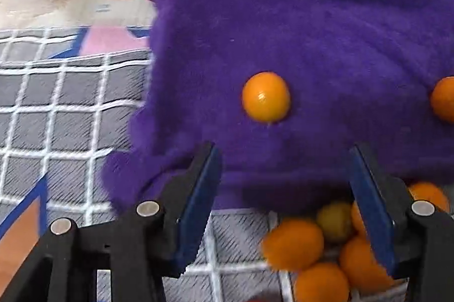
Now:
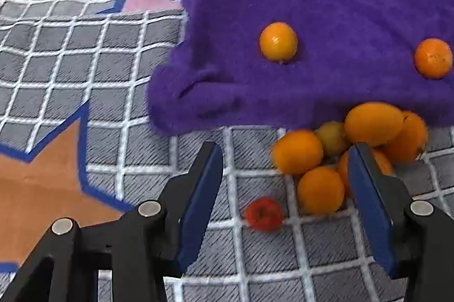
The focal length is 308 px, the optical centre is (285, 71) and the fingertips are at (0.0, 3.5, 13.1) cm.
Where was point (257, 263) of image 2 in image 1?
out of view
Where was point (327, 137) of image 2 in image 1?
[329, 223]
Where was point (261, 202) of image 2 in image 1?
out of view
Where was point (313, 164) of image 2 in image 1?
[312, 260]
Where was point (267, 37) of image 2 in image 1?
[252, 91]
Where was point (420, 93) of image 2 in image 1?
[439, 148]
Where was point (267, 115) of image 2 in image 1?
[253, 193]
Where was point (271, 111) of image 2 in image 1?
[258, 187]
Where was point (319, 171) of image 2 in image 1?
[319, 269]
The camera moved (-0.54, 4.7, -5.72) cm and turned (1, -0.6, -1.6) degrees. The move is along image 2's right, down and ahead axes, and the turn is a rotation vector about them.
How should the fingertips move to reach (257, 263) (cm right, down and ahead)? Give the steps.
In image 1: out of view, so can't triangulate
Estimated depth ≈ 16.8 cm
Right of the camera ≈ -1.8 cm
Down from the camera ≈ 12.2 cm
Offset = (right, down, depth) − fingertips = (-1.8, 12.2, 16.8) − (0.0, 3.5, 13.1) = (-1.8, 8.7, 3.7) cm
Between the fingers? no
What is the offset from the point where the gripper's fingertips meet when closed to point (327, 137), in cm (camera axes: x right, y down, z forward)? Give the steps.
In image 1: (329, 223)
Lens distortion: too large to triangulate
Estimated depth ≈ 21.9 cm
Right of the camera ≈ 3.1 cm
Down from the camera ≈ 4.8 cm
Offset = (right, down, depth) − fingertips = (3.1, 4.8, 21.9) − (0.0, 3.5, 13.1) = (3.1, 1.3, 8.8) cm
Between the fingers? no
